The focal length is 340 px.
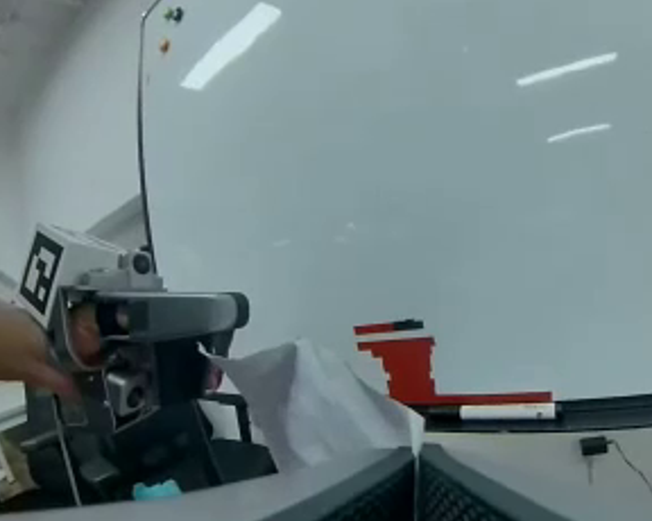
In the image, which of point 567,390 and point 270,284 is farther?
point 270,284

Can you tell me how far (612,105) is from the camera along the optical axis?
229 millimetres

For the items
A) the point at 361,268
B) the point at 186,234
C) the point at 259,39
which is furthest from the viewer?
the point at 186,234

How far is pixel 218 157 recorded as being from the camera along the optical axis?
0.571m

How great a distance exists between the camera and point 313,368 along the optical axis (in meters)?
0.153

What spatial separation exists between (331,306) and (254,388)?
29.1 centimetres

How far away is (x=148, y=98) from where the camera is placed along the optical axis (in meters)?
0.725

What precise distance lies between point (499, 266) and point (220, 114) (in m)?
0.494

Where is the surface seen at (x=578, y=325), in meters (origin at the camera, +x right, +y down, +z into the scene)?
(0.239, 0.061, 0.265)

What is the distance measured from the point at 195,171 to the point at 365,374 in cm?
45.3

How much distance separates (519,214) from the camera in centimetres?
29.6

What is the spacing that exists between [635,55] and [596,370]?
314 millimetres

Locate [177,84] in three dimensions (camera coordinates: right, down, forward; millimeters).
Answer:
(-301, -338, 646)

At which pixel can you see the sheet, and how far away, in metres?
[306, 386], 0.152 metres

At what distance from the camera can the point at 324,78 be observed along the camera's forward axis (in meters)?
0.427

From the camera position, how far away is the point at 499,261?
1.024 ft

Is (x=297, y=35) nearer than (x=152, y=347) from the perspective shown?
No

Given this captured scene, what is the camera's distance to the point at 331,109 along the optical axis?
42.4 centimetres
